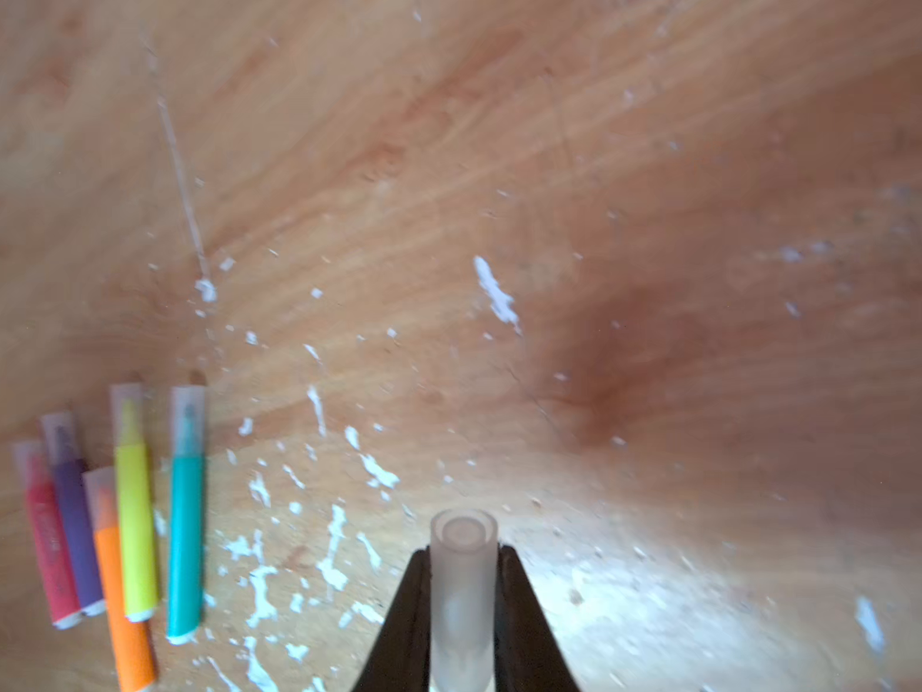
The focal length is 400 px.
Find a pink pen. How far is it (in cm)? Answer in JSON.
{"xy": [32, 466], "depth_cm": 30.8}
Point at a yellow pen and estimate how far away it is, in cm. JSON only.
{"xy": [126, 398], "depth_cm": 25.0}
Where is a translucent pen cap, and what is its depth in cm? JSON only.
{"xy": [189, 395], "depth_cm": 22.8}
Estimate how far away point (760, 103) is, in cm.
11.8
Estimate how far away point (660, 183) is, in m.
0.129
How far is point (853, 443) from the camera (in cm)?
10.8
